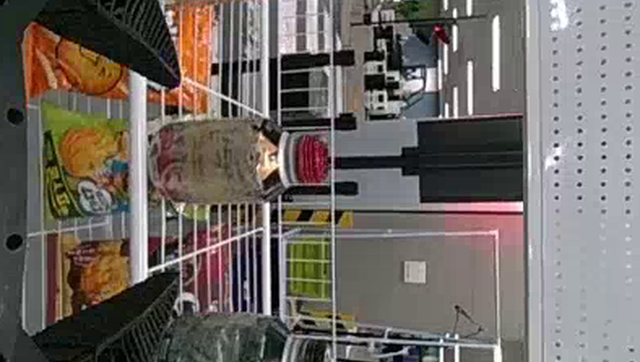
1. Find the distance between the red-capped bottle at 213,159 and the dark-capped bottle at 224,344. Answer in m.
From the red-capped bottle at 213,159 to the dark-capped bottle at 224,344 it is 0.14 m.
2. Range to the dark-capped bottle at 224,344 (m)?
The dark-capped bottle at 224,344 lies at roughly 0.26 m from the camera.
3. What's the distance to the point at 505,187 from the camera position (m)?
The camera is separated from the point at 505,187 by 1.29 m.
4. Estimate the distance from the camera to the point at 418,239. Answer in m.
The point at 418,239 appears at a camera distance of 2.02 m.
